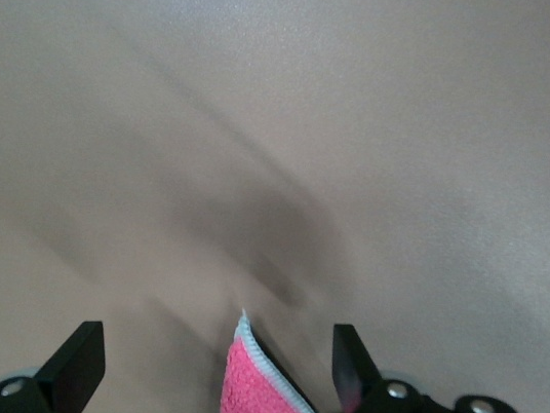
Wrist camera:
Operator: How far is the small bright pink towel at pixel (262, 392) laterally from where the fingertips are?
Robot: Right by 1.7 cm
